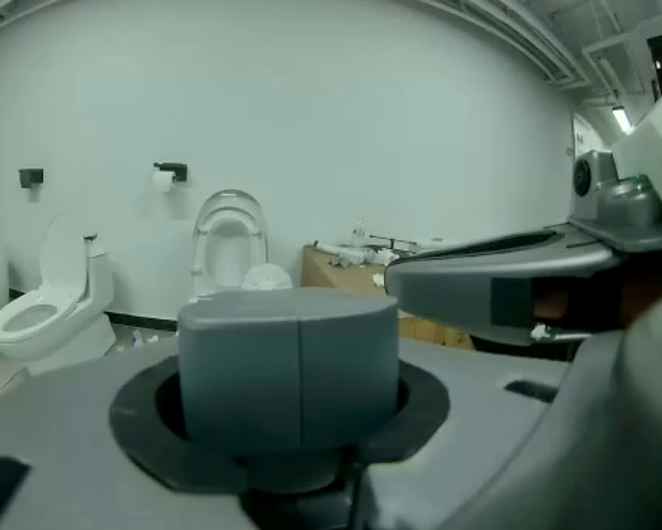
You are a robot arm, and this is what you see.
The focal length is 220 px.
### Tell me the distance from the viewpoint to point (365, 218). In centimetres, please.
140.3

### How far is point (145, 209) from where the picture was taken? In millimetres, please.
1015

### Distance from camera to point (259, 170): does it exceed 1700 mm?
no

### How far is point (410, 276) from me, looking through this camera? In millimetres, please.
113

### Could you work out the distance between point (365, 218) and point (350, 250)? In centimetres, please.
28.2

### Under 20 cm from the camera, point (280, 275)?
no

